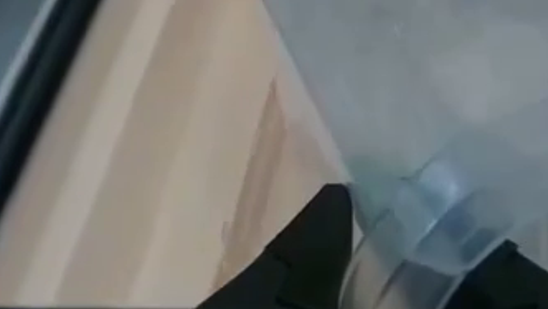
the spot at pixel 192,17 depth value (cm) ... 37.0
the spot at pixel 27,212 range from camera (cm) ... 33.6
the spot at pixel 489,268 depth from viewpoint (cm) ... 6.7
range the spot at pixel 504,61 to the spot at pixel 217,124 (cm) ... 18.0
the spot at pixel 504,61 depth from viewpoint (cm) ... 31.3
